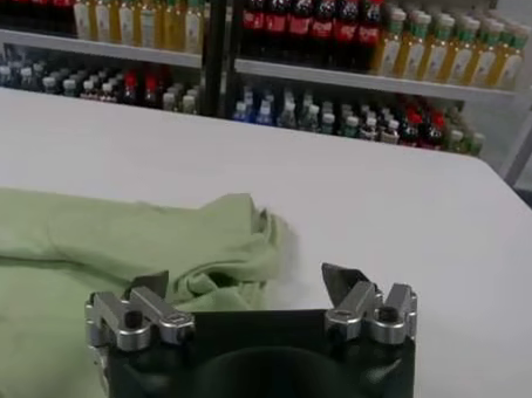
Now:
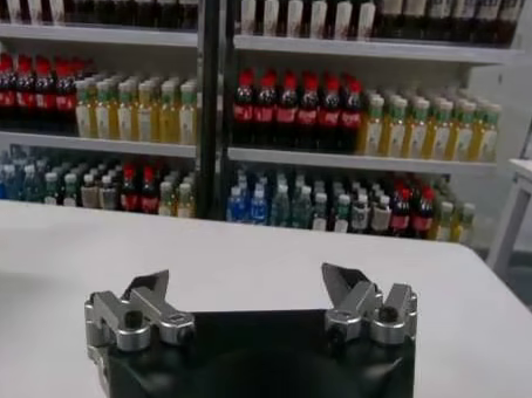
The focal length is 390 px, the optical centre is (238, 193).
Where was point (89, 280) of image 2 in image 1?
[92, 165]
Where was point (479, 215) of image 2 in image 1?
[487, 148]
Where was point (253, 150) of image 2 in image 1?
[262, 63]
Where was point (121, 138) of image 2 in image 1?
[122, 42]
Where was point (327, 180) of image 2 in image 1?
[336, 102]
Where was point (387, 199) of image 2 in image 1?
[396, 124]
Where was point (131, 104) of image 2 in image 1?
[134, 4]
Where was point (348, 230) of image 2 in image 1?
hidden
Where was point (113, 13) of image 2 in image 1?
out of view
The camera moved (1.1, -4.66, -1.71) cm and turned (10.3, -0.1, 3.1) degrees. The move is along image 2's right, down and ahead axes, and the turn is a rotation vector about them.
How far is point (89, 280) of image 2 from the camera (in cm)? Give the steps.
In image 1: (92, 165)
Lens distortion: small
With the camera's turn undone = (92, 165) rotated by (-10.3, 0.1, -3.1) degrees = (93, 243)
Disparity in y = 243 - 280 = -37 px
Pixels from centre = 243 - 193 = 50 px
Depth = (focal length · move down - pixels from centre · move ahead) / disparity = (390 · (-4.66) - 50 · (-1.71)) / (-37) = (-1817.4 - (-85.5)) / (-37) = -1731.9 / (-37) = 46.8 cm
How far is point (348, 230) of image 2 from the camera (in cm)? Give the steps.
In image 1: hidden, so can't triangulate
Estimated depth ≈ 137.6 cm
